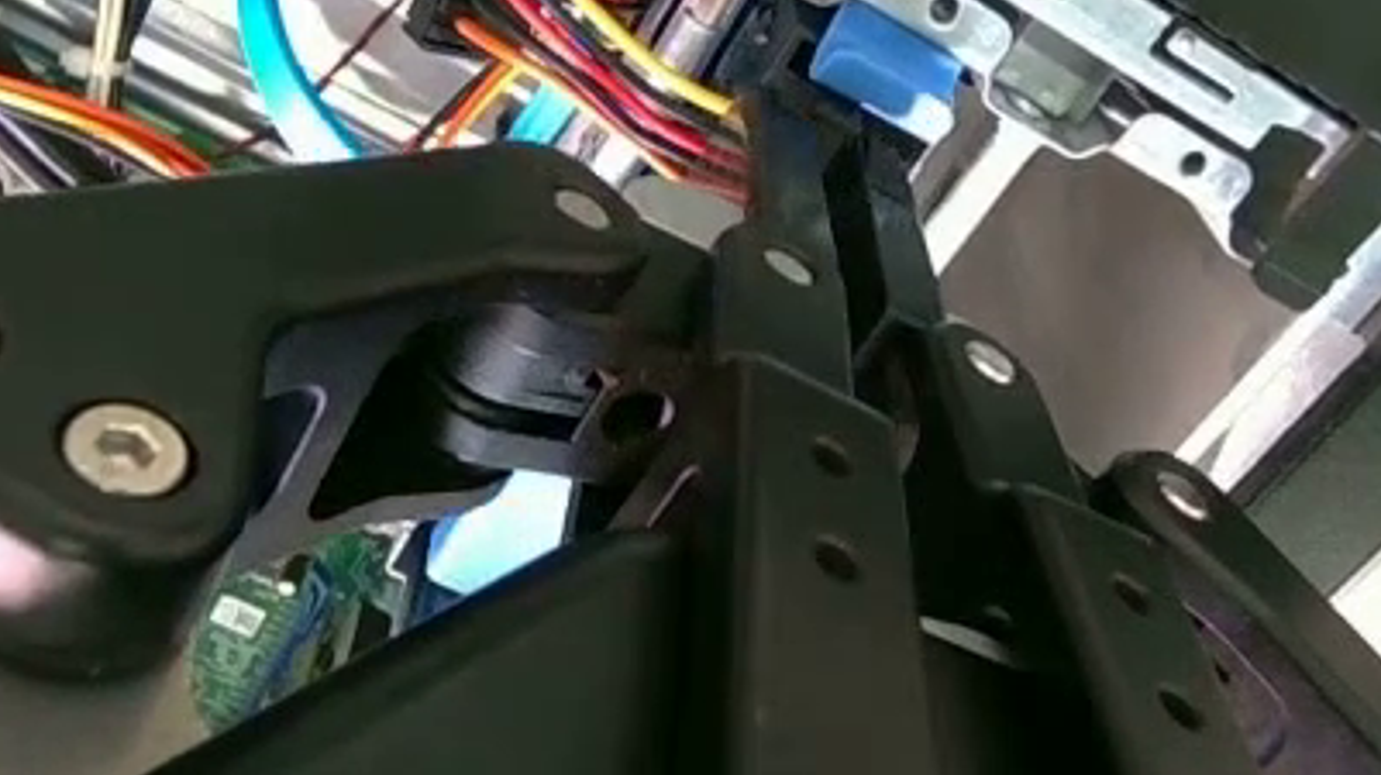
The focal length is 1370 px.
Can you tell how far the blue block at (869, 60) is from the camera? -> About 15 centimetres.
